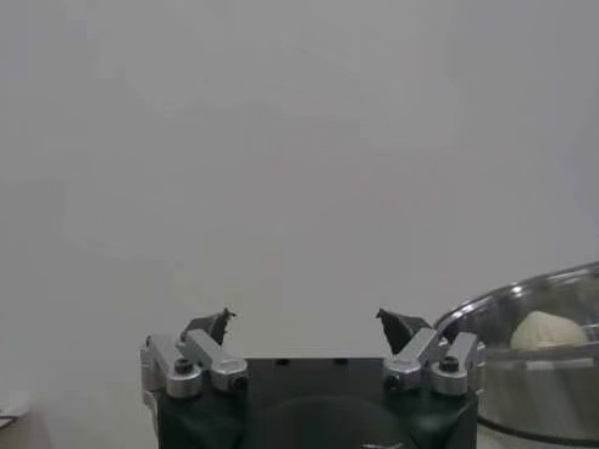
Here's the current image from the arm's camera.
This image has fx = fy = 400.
Input: What distance separates the spot at pixel <104, 343> from the camera in inches?
Output: Around 27.2 in
Input: Where along the depth axis is the spot at pixel <360, 40>, counting from the camera in inches?
Output: Around 27.9 in
Input: From the camera, how far is the baozi @ <547, 331> in inches?
Output: Around 17.6 in
Input: I'd like the distance from the camera to the spot at pixel <422, 209>. (Unit: inches)
Output: Around 28.6 in
Input: Range to the spot at pixel <539, 364> in inches?
Output: Around 12.1 in
Input: If I'm looking through this camera, how far away is the spot at pixel <222, 143> in inches?
Output: Around 27.6 in
